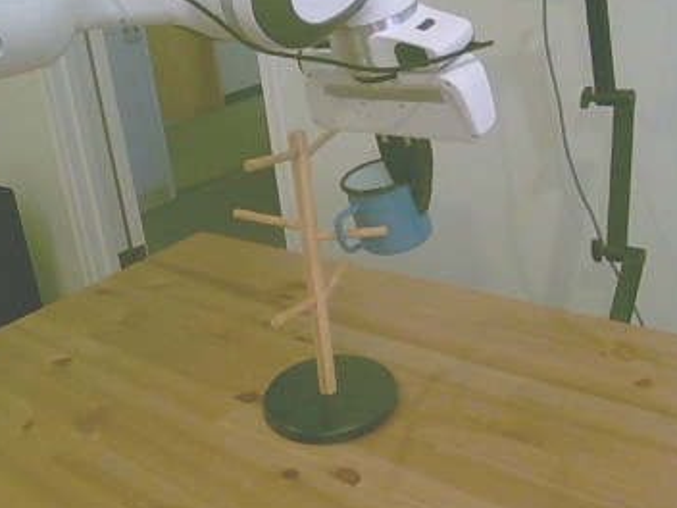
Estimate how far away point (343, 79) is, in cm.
74.7
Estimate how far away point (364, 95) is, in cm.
73.7
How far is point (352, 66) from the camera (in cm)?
68.9
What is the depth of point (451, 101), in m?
0.67
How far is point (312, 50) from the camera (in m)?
0.77
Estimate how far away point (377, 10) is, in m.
0.66
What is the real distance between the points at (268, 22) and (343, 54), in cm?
11.8
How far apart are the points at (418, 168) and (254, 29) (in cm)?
23.9
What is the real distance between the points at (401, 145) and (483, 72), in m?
0.12
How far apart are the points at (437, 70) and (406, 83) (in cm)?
4.9
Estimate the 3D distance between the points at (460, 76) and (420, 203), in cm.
17.3
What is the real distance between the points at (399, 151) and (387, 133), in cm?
2.1
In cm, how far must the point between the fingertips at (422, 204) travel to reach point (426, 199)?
1.6
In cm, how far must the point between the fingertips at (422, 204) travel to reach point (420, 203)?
1.6
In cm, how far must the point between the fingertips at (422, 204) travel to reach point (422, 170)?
5.2
